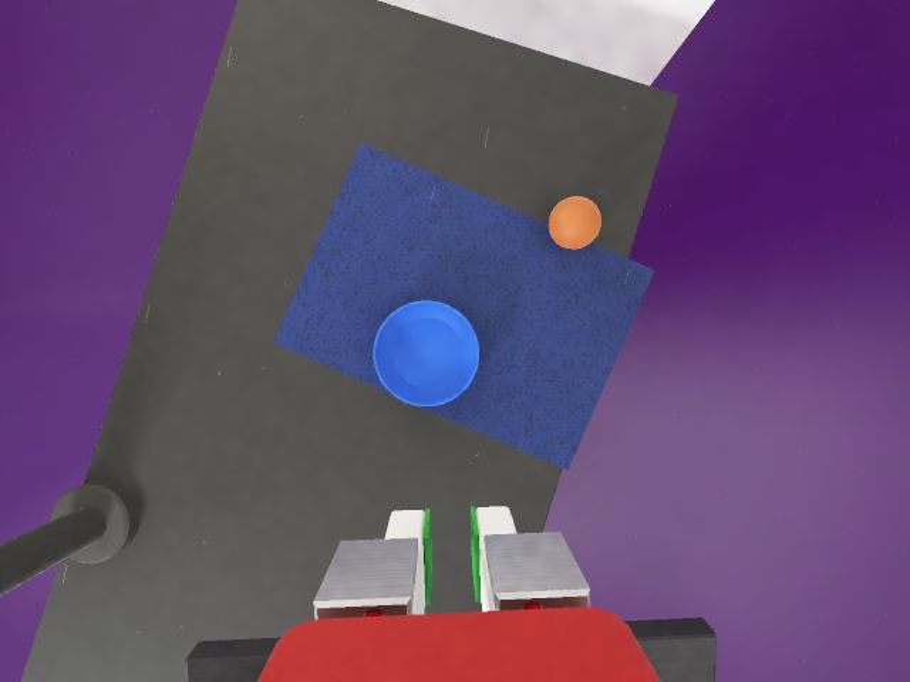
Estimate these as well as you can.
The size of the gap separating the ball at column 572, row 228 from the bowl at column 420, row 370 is 13.3 cm.
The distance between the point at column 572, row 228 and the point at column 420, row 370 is 22.8 cm.
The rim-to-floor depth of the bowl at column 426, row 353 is 2.8 cm.
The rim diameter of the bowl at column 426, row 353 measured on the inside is 11.2 cm.
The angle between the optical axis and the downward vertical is 0 deg.
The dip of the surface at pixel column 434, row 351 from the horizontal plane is 0 deg.
